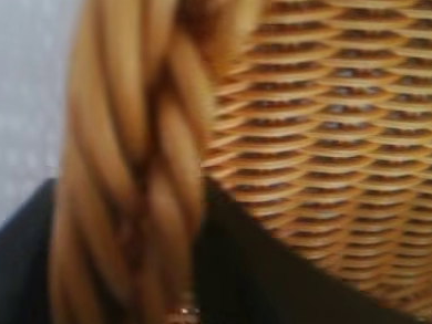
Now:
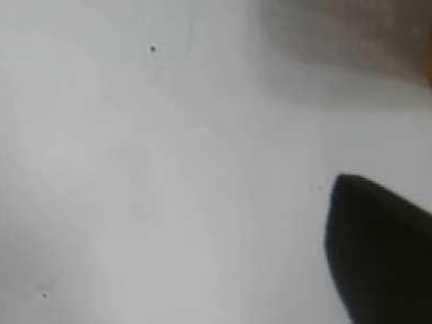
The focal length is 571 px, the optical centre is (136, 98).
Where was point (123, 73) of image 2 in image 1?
out of view
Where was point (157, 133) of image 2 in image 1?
out of view
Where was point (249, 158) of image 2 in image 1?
out of view
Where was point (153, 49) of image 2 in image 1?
out of view
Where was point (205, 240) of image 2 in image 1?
out of view
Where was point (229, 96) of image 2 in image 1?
out of view
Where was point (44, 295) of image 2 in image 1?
out of view
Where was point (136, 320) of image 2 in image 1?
out of view
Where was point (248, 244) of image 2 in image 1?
out of view
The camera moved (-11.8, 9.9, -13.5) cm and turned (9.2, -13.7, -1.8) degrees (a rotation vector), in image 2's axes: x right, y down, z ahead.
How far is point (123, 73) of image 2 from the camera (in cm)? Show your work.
Match in image 1: out of view, so can't triangulate
Depth by eye ≈ 30.5 cm
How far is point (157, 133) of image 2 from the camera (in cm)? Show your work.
Match in image 1: out of view, so can't triangulate
Depth by eye ≈ 31.5 cm
